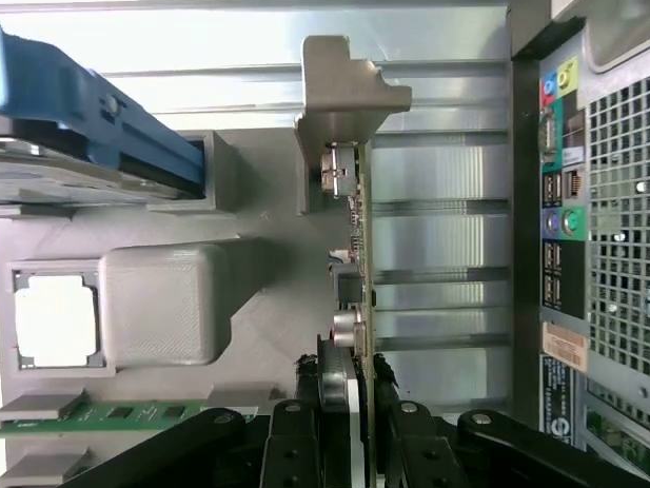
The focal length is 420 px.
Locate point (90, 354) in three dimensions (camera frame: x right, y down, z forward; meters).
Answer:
(-0.128, 0.061, 0.224)

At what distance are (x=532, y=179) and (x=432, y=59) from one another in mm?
88

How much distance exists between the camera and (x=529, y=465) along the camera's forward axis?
0.281 feet

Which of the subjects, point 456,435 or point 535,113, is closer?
point 456,435

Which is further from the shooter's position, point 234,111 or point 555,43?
point 234,111

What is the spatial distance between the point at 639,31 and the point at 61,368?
31.3 cm

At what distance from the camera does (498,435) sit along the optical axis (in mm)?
93

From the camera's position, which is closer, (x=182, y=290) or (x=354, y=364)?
(x=182, y=290)

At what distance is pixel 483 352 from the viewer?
9.61 inches

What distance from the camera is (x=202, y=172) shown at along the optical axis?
0.641ft

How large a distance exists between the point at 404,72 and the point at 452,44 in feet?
0.10

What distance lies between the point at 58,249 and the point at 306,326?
0.486 feet

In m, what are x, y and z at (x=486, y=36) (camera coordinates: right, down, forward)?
(0.092, -0.118, 0.236)

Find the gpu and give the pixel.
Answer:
(359, 236)

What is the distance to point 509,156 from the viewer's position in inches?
9.06

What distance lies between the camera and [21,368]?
0.23 m

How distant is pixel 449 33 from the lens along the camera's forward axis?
0.775 ft

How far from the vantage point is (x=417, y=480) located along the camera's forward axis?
0.07 m
